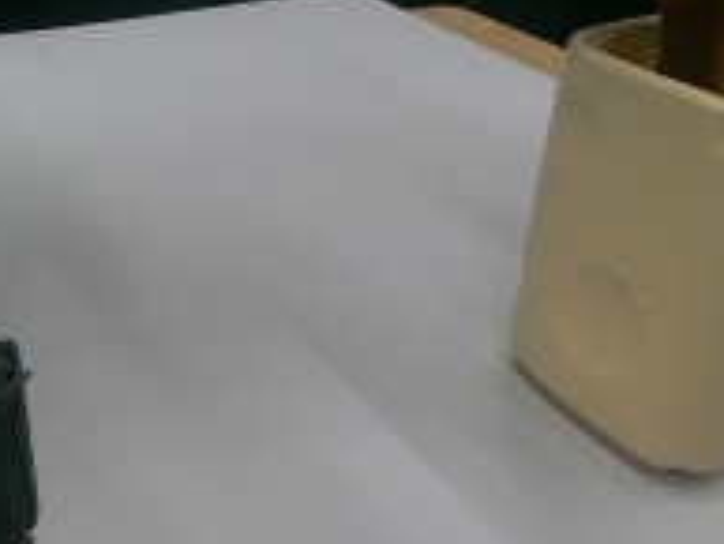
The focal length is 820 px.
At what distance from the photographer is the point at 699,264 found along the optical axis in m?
0.196

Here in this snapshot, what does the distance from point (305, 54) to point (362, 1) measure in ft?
0.427

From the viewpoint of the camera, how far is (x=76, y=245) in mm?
326

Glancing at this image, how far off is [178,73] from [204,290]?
22.9 cm

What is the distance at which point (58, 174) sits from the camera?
1.232 ft

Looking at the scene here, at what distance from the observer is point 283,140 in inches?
16.49

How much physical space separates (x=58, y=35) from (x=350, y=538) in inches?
17.31

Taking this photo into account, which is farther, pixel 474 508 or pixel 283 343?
pixel 283 343

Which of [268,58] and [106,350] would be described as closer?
[106,350]

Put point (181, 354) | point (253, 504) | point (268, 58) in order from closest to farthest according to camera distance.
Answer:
1. point (253, 504)
2. point (181, 354)
3. point (268, 58)

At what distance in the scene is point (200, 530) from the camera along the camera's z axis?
0.210 meters

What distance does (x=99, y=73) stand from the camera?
48.1 cm

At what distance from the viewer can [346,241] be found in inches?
13.37

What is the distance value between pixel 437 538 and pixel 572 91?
0.122 meters

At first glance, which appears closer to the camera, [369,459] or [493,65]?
[369,459]

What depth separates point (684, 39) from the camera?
21.9 centimetres

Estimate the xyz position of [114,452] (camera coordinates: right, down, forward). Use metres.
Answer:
(-0.072, 0.052, 0.232)

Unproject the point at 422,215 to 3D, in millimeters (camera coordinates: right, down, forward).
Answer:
(26, -24, 362)

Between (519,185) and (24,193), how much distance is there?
22.7cm

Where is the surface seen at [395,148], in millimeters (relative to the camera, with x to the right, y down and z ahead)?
(17, -63, 421)

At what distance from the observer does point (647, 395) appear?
0.221 m

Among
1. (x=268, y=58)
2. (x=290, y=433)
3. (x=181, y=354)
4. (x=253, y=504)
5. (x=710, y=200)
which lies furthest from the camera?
(x=268, y=58)

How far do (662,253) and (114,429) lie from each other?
0.161 meters
